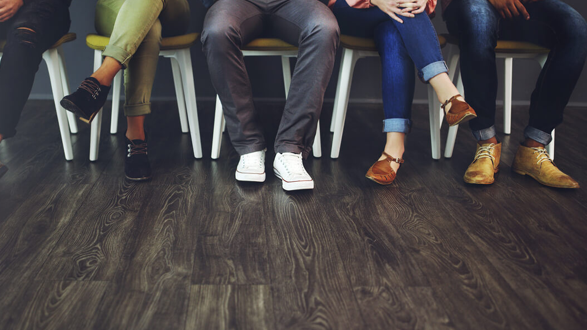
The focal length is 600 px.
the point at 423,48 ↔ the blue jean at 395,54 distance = 0.11 metres
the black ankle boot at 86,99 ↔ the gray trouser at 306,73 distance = 0.79 metres
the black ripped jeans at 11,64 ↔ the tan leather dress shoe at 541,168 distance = 2.01 metres
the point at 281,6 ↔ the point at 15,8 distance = 1.03 metres
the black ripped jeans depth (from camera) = 2.20 metres
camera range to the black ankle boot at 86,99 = 2.02 metres
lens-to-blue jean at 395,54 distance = 2.26 metres
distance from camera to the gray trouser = 2.21 metres
